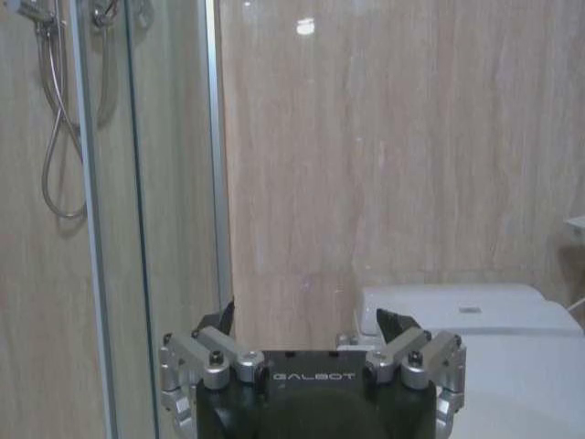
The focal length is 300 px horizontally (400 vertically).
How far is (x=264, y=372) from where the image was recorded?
0.120 meters

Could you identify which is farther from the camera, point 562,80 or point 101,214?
point 562,80

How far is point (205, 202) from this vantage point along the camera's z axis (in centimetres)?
79.2

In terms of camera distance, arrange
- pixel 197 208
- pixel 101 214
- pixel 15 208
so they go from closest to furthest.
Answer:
pixel 101 214
pixel 197 208
pixel 15 208

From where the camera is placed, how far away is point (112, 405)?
43.1 cm

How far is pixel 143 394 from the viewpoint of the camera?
50.5 cm

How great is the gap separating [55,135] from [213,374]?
1091 mm

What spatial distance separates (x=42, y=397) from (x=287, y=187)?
0.908 m

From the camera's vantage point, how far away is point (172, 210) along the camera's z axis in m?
0.612

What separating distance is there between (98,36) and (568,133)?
107.3cm

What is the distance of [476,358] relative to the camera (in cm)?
48.9

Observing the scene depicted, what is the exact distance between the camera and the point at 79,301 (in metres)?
0.932

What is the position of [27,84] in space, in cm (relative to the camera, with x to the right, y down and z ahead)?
(-82.8, -33.4, 89.3)

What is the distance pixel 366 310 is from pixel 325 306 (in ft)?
0.561

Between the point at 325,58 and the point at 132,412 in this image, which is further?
the point at 325,58

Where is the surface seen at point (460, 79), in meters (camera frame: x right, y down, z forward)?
(0.443, -0.306, 0.794)

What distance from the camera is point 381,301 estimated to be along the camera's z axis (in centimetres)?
68.9
